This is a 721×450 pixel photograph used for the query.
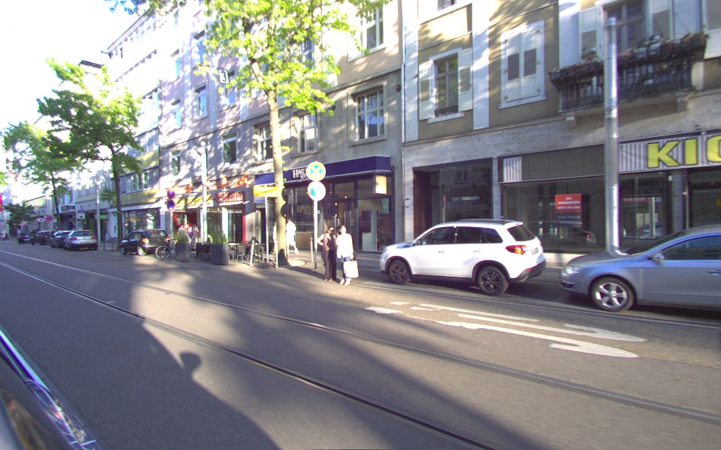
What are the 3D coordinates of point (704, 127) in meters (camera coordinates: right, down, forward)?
(8.64, -2.32, 9.26)

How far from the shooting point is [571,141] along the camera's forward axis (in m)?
11.2

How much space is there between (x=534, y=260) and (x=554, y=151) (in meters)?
4.92

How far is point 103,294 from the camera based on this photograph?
28.5 feet

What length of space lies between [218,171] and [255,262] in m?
11.3

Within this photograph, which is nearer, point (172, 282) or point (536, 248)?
point (536, 248)

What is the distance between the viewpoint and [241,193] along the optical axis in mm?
22828

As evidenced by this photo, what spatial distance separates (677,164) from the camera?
955 cm

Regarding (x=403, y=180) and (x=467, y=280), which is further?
(x=403, y=180)

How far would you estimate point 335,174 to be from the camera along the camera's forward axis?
16.4 meters

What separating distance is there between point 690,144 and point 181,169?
28509mm

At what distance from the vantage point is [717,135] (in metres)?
9.11

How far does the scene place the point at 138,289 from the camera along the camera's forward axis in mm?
9285

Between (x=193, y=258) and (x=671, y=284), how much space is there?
63.1ft

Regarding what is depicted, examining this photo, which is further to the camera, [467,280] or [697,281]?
[467,280]

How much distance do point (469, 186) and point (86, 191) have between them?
4502cm

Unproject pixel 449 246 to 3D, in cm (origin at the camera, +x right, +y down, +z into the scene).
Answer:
(224, 52, 888)

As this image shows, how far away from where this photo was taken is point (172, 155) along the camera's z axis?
1170 inches

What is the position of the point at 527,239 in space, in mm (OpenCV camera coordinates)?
(3692, 320, 8012)

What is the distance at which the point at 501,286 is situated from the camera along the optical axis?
8095mm

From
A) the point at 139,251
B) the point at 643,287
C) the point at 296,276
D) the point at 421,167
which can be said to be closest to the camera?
the point at 643,287

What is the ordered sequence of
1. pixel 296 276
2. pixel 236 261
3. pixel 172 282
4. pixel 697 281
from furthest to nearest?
pixel 236 261
pixel 296 276
pixel 172 282
pixel 697 281

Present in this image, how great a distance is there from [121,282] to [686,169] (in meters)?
15.3
